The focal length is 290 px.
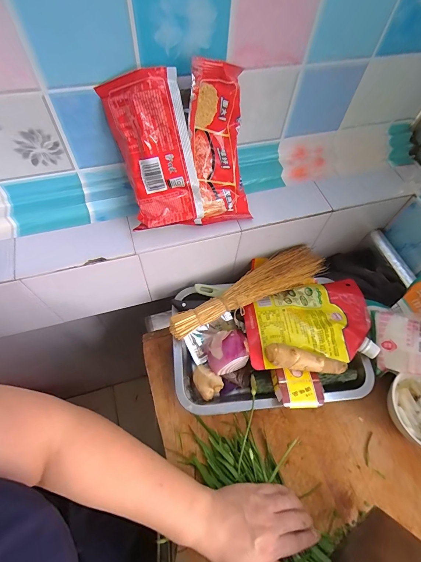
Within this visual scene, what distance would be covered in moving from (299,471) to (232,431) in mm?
107

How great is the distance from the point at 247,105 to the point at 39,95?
24.6 centimetres

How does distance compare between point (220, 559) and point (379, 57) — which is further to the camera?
point (379, 57)

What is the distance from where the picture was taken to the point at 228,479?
1.292 ft

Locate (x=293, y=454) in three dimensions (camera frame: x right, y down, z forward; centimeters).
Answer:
(11.9, 25.0, 42.2)

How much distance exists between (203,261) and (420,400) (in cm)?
38.9

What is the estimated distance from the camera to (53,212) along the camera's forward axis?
405 mm

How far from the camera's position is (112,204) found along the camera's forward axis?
0.419 m

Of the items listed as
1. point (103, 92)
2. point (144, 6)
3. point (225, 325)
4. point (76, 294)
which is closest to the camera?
point (144, 6)

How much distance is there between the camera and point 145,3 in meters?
0.269

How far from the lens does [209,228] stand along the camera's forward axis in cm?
40.8

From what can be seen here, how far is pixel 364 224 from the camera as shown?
20.31 inches

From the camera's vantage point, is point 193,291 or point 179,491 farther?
point 193,291

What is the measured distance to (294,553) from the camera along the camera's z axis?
33.8 cm

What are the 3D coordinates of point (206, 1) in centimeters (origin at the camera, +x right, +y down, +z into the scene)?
(-0.4, -26.8, 28.0)

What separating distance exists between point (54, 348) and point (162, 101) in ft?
2.329

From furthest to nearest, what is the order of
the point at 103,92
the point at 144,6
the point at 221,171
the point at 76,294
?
the point at 76,294 → the point at 221,171 → the point at 103,92 → the point at 144,6

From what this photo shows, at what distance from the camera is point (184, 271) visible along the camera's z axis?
47.1 centimetres

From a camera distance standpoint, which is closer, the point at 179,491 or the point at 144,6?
the point at 144,6

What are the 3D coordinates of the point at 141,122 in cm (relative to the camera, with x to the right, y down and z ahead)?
(-7.6, -17.3, 32.1)

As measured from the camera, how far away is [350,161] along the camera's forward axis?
48.4 cm

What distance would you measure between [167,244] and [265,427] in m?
0.307

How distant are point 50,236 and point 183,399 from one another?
0.964 ft
